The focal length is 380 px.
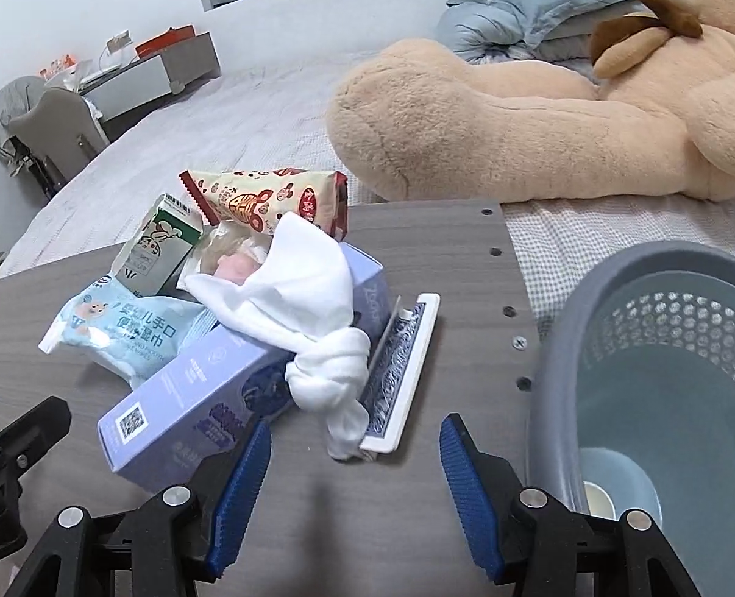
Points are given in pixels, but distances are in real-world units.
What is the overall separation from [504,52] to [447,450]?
1112 mm

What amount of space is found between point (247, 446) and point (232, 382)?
0.170ft

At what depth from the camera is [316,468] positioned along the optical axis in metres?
0.152

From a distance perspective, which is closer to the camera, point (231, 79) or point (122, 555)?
point (122, 555)

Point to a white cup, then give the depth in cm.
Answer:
(603, 493), 23.7 cm

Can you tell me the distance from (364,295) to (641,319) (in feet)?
0.652

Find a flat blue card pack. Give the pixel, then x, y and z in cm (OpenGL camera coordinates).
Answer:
(402, 374), at (1.5, -3.3, -16.1)

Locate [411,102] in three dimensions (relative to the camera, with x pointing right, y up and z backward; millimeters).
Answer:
(42, 186, -317)

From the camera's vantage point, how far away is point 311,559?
0.123m

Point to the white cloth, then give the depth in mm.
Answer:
(317, 319), 138 mm

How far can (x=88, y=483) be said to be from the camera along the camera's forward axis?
15.1 cm

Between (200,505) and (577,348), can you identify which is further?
(577,348)

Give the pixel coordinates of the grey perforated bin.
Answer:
[719, 410]

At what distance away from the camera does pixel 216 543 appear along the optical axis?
6.0 centimetres

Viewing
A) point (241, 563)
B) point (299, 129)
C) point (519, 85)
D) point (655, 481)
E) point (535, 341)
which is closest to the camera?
point (241, 563)

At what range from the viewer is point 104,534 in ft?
0.187

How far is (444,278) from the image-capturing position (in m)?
0.222

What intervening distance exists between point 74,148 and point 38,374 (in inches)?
56.03

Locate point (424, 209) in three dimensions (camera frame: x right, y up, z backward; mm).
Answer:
(43, 67, -274)

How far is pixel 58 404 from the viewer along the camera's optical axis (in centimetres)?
11.2

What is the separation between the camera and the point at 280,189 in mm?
191
